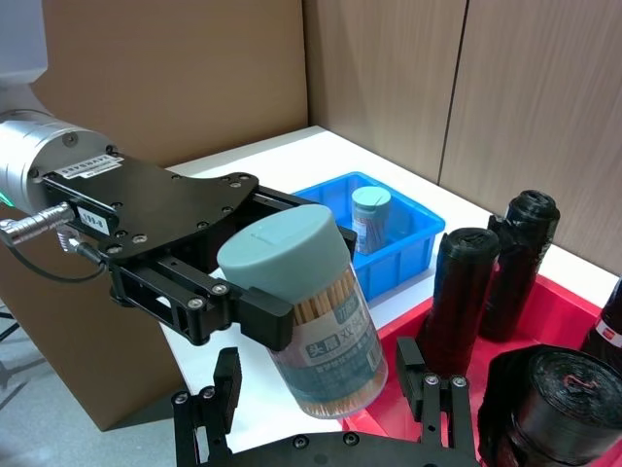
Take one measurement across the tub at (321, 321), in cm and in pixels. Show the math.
True size ≈ 9.0 cm
Opposite edges: (264, 217), (360, 408)
Apparent size = √((360 - 264)² + (408 - 217)²) = 214 px
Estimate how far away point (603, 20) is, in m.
0.397
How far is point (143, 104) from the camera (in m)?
0.703
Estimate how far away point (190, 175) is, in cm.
74.9
